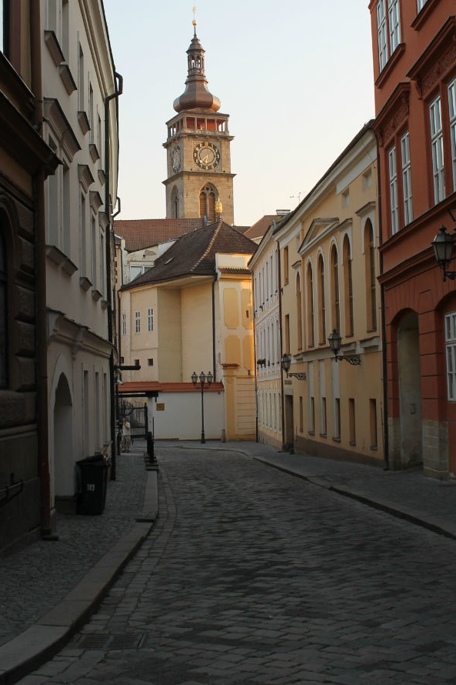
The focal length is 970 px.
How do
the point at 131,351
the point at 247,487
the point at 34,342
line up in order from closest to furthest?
1. the point at 34,342
2. the point at 247,487
3. the point at 131,351

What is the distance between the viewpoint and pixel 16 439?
11.3m

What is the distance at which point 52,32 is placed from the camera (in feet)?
45.1

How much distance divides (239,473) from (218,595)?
62.3 feet

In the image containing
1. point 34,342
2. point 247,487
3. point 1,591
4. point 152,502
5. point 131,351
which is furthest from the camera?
point 131,351

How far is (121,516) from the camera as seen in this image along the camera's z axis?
15.8 meters

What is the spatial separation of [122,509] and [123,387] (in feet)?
133

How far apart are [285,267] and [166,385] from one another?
59.4 feet

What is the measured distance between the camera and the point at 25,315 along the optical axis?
39.8 ft

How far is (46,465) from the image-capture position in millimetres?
12648

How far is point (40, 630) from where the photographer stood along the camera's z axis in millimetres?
7105

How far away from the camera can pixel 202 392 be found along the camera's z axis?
190 ft

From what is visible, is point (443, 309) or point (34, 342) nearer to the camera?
point (34, 342)

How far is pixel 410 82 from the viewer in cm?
2100

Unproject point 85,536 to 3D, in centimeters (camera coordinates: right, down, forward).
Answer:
(-188, 256, 1295)

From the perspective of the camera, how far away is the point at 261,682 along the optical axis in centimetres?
603

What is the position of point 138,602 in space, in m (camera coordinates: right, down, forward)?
(-0.82, 2.35, 8.96)

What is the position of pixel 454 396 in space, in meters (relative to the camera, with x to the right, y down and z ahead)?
(4.39, 1.04, 19.14)

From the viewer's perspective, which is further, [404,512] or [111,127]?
[111,127]

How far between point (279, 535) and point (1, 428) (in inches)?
178

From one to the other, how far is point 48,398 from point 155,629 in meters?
5.79

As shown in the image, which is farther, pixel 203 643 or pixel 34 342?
pixel 34 342

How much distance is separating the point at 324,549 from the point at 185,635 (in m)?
4.67
